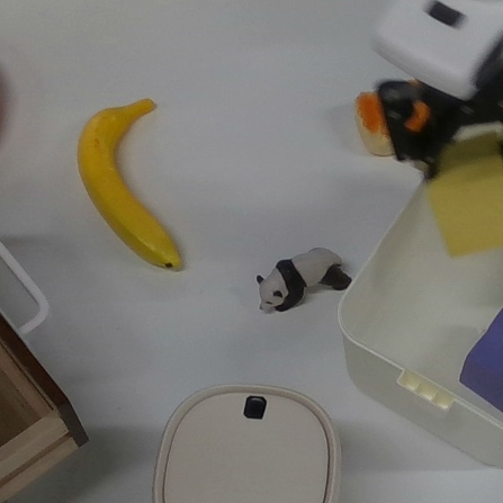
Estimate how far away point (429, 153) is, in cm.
71.9
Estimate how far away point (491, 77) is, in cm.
62.2
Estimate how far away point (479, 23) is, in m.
0.554
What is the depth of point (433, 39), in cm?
55.5
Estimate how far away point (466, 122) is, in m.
0.696
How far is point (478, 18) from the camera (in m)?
0.554
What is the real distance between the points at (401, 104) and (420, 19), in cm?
12.1
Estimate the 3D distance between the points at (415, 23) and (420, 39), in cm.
1.1
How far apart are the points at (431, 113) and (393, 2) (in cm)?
14.8
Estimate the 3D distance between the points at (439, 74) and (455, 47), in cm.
1.7
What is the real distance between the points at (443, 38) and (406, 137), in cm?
14.8
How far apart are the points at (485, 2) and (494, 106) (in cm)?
13.7
